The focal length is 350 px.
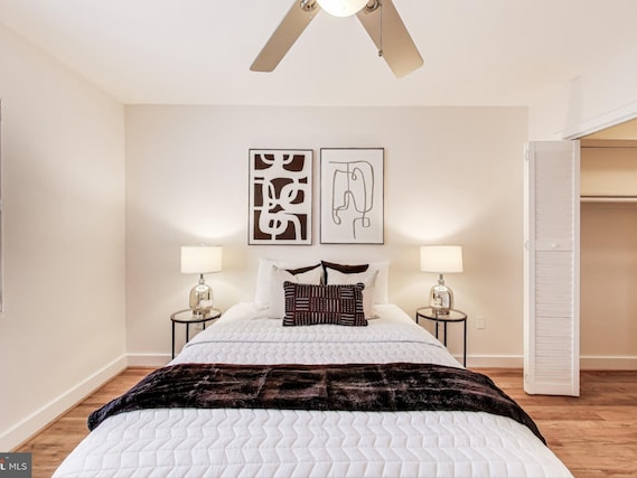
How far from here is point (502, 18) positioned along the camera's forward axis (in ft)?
6.48

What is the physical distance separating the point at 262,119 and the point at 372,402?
2755 mm

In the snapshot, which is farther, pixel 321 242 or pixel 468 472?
pixel 321 242

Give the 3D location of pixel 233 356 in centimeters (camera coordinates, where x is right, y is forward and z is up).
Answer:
(-47, 192, -65)

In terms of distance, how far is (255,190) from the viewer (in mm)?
3316

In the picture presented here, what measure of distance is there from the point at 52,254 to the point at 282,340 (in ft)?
5.85

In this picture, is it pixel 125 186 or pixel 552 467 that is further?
pixel 125 186

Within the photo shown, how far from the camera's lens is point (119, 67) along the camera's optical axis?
101 inches

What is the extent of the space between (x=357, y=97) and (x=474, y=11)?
1.31 meters

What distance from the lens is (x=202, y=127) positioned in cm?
333

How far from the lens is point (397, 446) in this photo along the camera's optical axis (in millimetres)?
1162

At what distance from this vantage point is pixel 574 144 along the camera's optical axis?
111 inches

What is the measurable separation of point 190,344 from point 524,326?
275 cm

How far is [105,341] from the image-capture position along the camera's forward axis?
10.1 ft

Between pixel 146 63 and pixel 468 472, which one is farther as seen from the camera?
pixel 146 63

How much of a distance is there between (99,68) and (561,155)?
368cm

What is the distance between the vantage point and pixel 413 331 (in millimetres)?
2325

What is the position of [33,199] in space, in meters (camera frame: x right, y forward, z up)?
(-1.91, 2.29, 0.26)

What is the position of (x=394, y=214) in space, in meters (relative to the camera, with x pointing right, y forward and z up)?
(0.73, 3.36, 0.24)

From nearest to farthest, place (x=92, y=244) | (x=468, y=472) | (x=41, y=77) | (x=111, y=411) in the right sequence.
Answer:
(x=468, y=472) → (x=111, y=411) → (x=41, y=77) → (x=92, y=244)

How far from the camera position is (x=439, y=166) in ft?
11.0

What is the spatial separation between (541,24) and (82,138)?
3295 mm

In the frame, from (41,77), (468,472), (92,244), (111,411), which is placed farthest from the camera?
(92,244)
